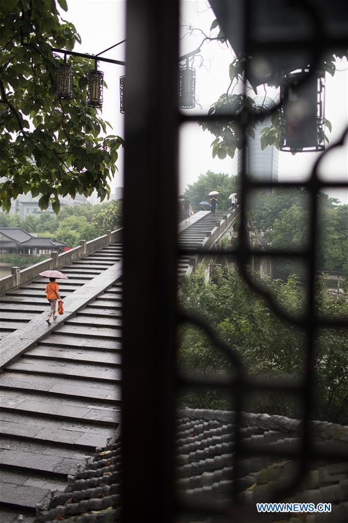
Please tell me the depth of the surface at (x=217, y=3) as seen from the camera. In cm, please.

The depth is 374.4 centimeters.

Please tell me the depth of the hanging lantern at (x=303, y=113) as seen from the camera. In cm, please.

The depth is 379.0 centimeters.

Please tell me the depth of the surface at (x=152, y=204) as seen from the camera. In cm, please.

The depth is 350.2 centimeters.

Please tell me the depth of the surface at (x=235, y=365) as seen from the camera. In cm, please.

The depth is 379.5 centimeters.

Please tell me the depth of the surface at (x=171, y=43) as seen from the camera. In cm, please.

The depth is 353.3 centimeters.

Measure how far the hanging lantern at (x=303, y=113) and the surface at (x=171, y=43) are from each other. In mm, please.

roughly 799 millimeters

